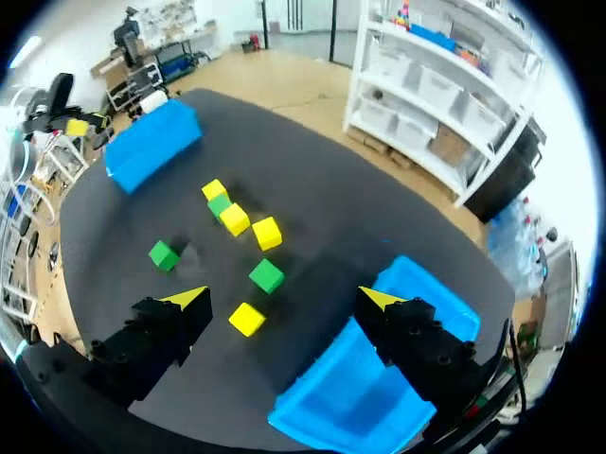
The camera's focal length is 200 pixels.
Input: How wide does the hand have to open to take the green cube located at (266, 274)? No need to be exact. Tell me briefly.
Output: The green cube located at (266, 274): about 34 millimetres.
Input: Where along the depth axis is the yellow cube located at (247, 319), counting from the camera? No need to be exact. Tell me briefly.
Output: Around 201 millimetres.
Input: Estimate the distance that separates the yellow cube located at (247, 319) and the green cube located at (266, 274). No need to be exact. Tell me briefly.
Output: Approximately 57 millimetres.
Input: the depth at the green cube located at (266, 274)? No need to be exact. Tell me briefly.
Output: Close to 228 millimetres.
